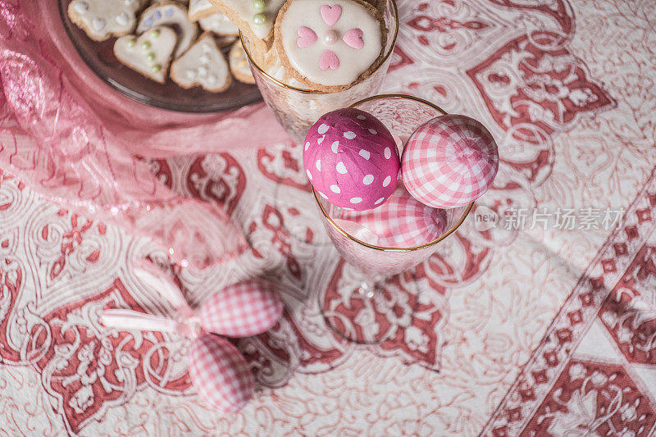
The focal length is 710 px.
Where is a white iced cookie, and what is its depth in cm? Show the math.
Position in the image: (148, 52)
Opposite edges: (114, 54), (175, 47)
Size in pixels = sqrt((175 - 114)^2 + (54 - 47)^2) = 61 px
True size ≈ 4.4 cm
Depth = focal length * true size / size in pixels = 710 * 4.4 / 61 = 51.2 cm
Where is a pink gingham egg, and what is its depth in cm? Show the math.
Position in the image: (401, 221)
Opposite edges: (340, 216), (446, 224)
Size in pixels = sqrt((446 - 340)^2 + (224 - 216)^2) = 106 px
True size ≈ 5.8 cm
Depth = focal length * true size / size in pixels = 710 * 5.8 / 106 = 38.8 cm
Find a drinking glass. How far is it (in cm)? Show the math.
Position in the image: (372, 254)
Opposite edges: (353, 340), (409, 97)
Size in pixels = sqrt((409 - 353)^2 + (340 - 97)^2) = 249 px
True size ≈ 14.6 cm
Depth = focal length * true size / size in pixels = 710 * 14.6 / 249 = 41.6 cm
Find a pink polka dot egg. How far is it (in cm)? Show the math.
Position in the image: (352, 159)
Opposite edges: (324, 115), (380, 204)
Size in pixels = sqrt((380 - 324)^2 + (204 - 115)^2) = 105 px
True size ≈ 5.2 cm
Depth = focal length * true size / size in pixels = 710 * 5.2 / 105 = 35.2 cm
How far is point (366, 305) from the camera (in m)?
0.507
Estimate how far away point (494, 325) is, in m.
0.494
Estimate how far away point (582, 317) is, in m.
0.494
